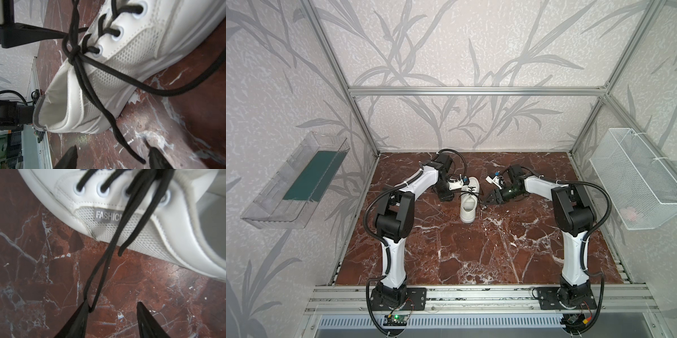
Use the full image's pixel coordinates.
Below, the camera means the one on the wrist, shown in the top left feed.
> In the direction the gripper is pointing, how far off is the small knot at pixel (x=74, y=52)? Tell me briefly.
Around 0.033 metres to go.
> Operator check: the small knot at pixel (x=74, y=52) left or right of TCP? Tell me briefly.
Hmm, left.
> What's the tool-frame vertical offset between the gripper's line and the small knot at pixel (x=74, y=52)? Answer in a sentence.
You need 0.062 metres up.
